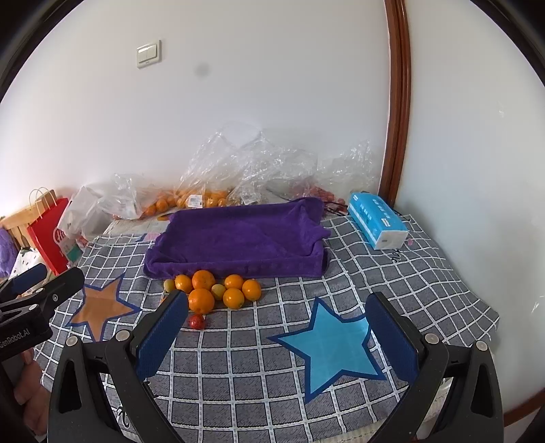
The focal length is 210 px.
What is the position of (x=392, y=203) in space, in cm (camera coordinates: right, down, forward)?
(43.0, -10.7, 68.8)

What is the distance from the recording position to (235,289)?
1.053ft

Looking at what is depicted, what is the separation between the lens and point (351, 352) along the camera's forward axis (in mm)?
247

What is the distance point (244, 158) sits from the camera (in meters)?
0.57

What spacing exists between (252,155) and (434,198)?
547 millimetres

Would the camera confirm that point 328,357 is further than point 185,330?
No

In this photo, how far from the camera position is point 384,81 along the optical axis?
495 millimetres

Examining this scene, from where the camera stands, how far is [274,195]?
55.8cm

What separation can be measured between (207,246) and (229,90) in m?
0.45

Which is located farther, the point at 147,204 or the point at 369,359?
the point at 147,204

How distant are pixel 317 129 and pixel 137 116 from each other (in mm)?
588

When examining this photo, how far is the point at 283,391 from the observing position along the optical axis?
0.688 ft

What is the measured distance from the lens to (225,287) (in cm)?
33.3

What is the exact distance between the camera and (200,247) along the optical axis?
1.425 ft

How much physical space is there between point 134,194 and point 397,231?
2.046ft

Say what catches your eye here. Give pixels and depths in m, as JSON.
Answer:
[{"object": "blue tissue pack", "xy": [376, 223], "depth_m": 0.408}, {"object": "purple towel-covered tray", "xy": [238, 239], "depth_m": 0.462}]

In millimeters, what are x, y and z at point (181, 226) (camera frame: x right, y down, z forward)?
(-233, -15, 476)

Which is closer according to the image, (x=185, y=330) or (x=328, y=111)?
(x=185, y=330)
